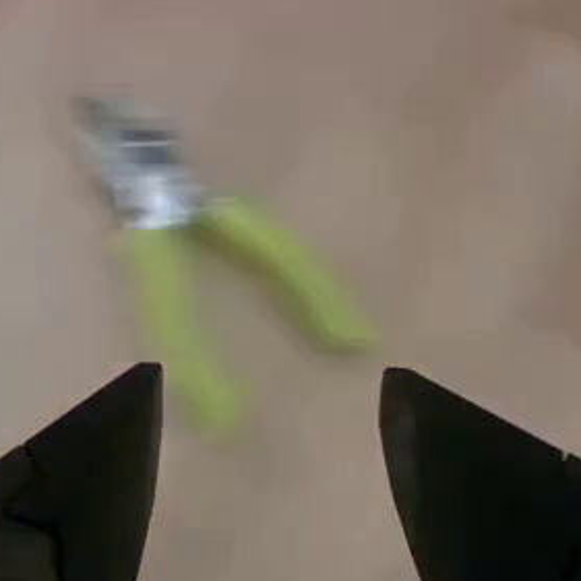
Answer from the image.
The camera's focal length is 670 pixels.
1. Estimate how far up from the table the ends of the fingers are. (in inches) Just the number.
4.7
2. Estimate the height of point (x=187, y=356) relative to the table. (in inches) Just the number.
0.0
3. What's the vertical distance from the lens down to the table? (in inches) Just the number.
9.0
